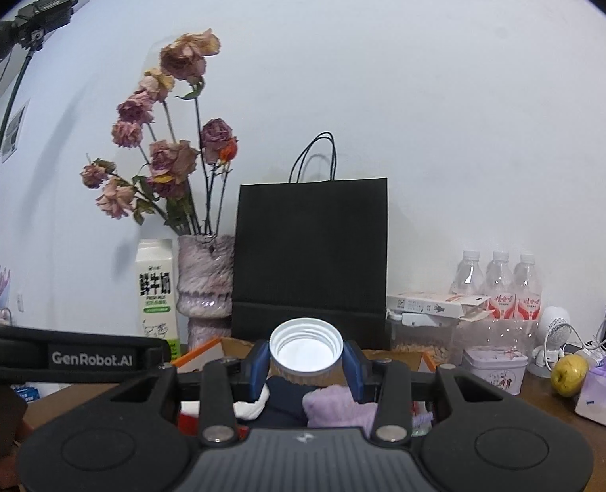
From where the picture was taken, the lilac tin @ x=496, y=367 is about 346 mm away.
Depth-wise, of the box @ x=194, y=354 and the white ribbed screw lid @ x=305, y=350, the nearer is the white ribbed screw lid.
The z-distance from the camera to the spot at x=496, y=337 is 424 mm.
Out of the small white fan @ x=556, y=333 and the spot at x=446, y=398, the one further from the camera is the small white fan @ x=556, y=333.
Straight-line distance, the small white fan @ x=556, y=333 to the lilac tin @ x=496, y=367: 177 mm.
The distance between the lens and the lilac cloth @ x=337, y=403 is 253 mm.
